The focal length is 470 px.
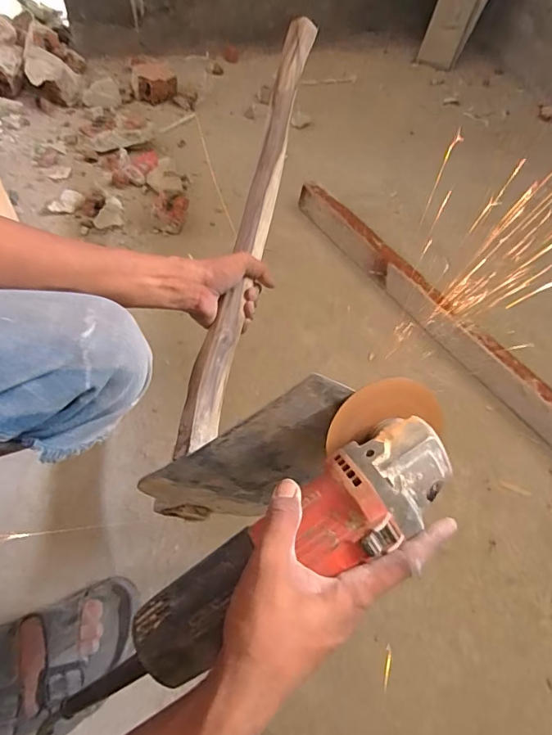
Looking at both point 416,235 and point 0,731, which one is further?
point 416,235

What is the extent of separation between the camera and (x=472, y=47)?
4.348 ft

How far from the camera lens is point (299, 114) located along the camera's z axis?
3.692 feet

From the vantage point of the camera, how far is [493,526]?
0.634 m

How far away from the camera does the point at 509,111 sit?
4.167ft

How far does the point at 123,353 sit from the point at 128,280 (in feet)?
0.354

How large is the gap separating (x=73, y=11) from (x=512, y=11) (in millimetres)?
1150

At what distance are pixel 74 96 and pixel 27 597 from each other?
1044 millimetres

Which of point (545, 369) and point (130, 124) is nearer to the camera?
point (545, 369)

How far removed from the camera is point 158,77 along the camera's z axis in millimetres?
1141

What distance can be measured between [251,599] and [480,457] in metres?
0.529

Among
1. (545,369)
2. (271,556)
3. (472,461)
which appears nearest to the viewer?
(271,556)

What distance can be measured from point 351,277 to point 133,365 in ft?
1.761

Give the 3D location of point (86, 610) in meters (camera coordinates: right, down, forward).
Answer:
(-0.204, 0.262, 0.511)

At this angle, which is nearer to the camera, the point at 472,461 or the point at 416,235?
the point at 472,461

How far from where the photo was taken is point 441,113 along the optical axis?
123.4 cm

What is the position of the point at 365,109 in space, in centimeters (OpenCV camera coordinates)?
(23.4, -67.5, 123.8)

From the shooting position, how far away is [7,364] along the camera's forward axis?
0.377m

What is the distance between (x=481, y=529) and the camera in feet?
2.066

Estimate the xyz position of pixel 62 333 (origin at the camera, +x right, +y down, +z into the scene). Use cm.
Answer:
(-17.8, -2.8, 39.5)

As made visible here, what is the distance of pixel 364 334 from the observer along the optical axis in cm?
78.7

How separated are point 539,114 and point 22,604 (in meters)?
1.520

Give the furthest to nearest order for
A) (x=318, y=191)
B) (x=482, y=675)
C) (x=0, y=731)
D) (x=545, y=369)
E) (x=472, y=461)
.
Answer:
(x=318, y=191), (x=545, y=369), (x=472, y=461), (x=482, y=675), (x=0, y=731)
